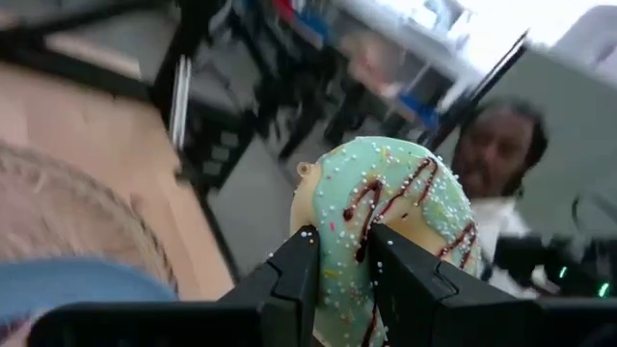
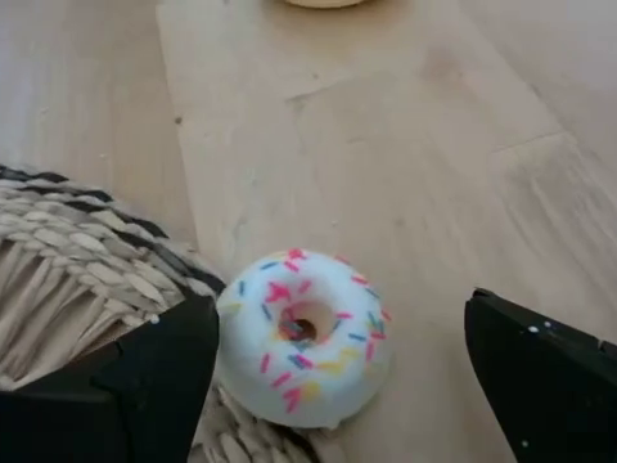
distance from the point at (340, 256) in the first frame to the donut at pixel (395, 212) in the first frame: 26mm
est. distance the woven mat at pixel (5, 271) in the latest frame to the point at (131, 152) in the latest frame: 63mm
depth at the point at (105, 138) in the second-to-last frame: 429mm
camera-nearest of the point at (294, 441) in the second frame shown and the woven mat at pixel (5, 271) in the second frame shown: The point at (294, 441) in the second frame shown
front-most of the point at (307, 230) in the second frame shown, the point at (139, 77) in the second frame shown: The point at (307, 230) in the second frame shown
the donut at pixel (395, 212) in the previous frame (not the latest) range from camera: 105mm
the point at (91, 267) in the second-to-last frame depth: 249mm
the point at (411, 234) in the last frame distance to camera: 138mm
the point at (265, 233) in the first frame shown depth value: 493mm
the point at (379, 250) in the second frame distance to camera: 137mm
